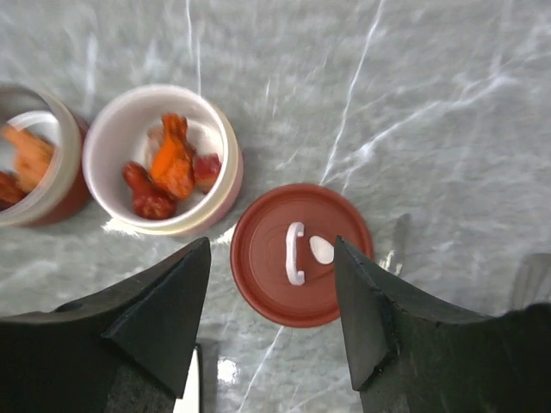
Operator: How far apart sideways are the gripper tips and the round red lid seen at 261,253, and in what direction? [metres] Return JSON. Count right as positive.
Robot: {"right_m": -0.012}
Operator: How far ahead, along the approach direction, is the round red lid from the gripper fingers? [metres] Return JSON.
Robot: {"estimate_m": 0.064}
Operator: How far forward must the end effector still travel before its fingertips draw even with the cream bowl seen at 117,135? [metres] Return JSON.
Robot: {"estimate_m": 0.134}
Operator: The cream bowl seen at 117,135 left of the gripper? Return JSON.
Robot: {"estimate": true}
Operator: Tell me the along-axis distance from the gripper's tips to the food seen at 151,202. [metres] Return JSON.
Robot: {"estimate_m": 0.080}
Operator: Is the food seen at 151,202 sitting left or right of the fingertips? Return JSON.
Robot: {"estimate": "left"}
